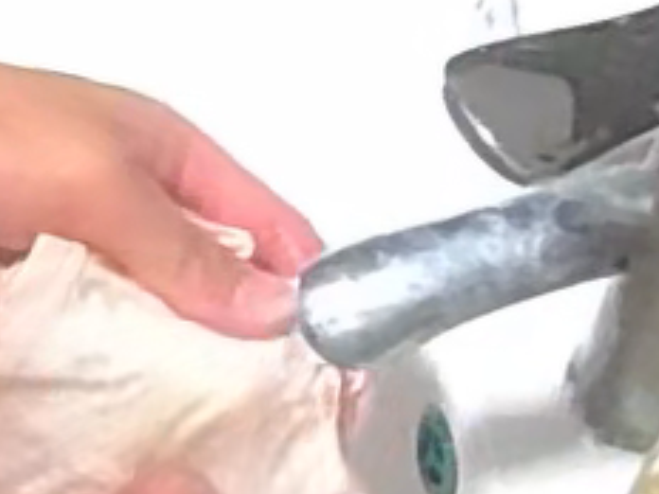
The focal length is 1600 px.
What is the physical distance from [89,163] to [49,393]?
6.1 centimetres

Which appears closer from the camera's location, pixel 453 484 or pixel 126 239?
pixel 126 239

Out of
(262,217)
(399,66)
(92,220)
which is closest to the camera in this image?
(92,220)

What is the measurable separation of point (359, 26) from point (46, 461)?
0.287 metres

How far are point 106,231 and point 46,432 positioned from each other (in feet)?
0.180

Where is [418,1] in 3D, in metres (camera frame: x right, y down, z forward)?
(0.036, -0.099, 0.642)

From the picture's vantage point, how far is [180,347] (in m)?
0.420

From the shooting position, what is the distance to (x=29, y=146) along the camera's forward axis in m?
0.413

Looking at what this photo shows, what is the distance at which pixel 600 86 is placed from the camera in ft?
1.011

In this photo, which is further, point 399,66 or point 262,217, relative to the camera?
point 399,66

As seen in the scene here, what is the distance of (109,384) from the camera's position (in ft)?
1.367

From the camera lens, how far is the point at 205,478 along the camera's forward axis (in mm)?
433

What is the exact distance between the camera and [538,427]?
1.604 ft

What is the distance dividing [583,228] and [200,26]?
0.324 metres

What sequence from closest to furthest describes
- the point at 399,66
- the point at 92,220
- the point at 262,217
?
the point at 92,220, the point at 262,217, the point at 399,66

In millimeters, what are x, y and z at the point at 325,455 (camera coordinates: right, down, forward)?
(-1, 56, 433)

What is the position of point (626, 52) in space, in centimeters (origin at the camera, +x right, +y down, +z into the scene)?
(5.8, -3.8, 31.1)

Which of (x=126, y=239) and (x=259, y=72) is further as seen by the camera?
(x=259, y=72)

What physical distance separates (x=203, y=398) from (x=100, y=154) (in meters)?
0.069

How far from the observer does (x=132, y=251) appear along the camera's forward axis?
41.8 centimetres

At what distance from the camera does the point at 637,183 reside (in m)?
0.382

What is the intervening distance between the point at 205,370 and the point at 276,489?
0.041 meters

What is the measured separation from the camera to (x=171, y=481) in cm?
43.1
